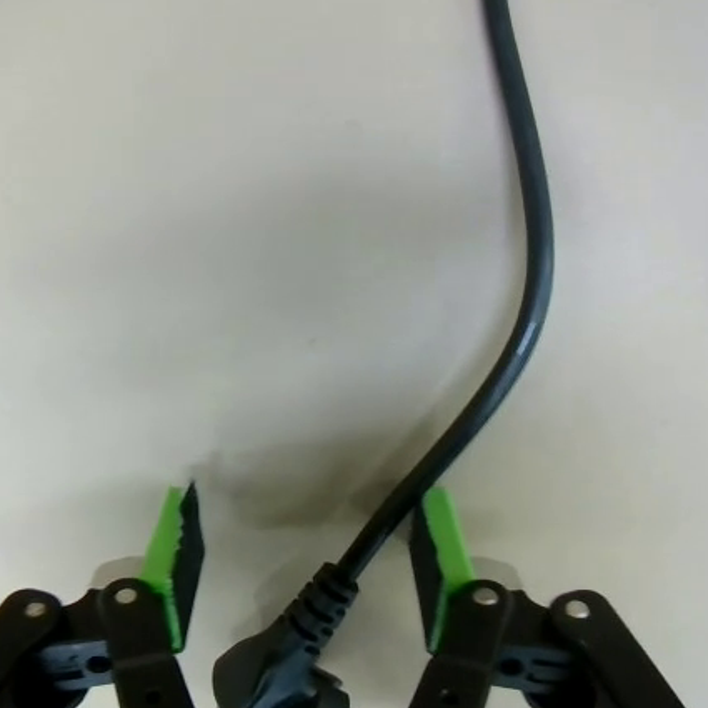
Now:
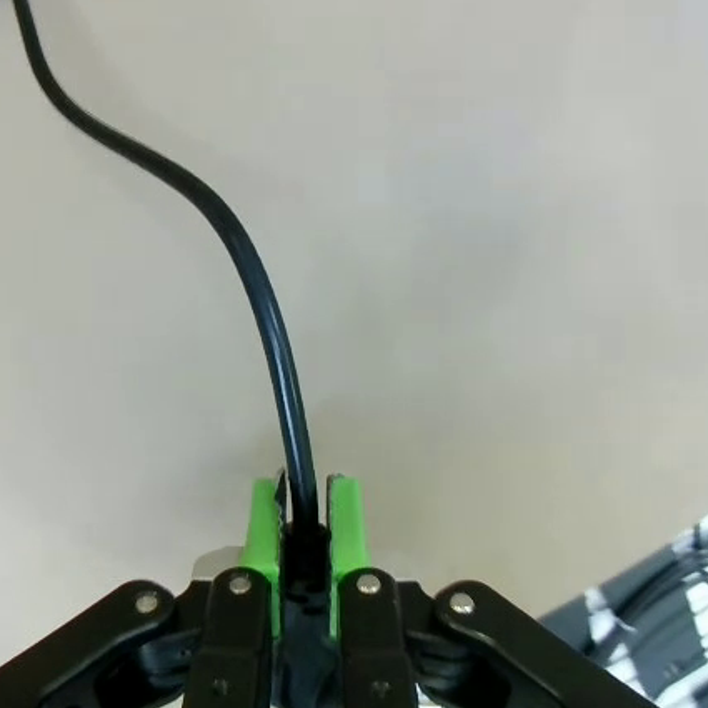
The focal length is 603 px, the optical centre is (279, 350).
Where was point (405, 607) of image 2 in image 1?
on the gripper
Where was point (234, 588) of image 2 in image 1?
on the gripper
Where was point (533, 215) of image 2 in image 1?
out of view
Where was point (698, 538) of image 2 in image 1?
out of view
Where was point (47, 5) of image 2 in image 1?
out of view
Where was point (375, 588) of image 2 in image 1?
on the gripper
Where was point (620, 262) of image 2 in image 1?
out of view
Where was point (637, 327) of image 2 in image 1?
out of view
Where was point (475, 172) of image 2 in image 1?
out of view
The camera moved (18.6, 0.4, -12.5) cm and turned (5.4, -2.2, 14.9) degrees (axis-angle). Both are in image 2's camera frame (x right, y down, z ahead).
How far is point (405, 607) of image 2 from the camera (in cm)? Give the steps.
Match in image 1: it moves with the camera, so can't triangulate
Depth ≈ 10.0 cm
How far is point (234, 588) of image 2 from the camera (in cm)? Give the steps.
Match in image 1: it moves with the camera, so can't triangulate
Depth ≈ 10.1 cm
